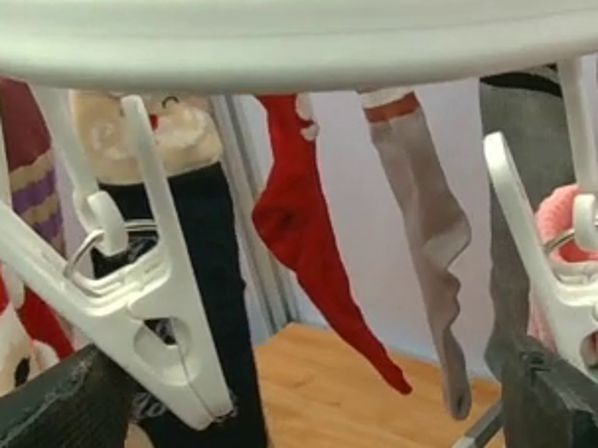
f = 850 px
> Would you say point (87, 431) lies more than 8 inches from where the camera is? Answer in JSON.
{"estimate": false}
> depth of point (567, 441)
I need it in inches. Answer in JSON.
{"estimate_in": 4.0}
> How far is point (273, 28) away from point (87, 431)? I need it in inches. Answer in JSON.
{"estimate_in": 2.5}
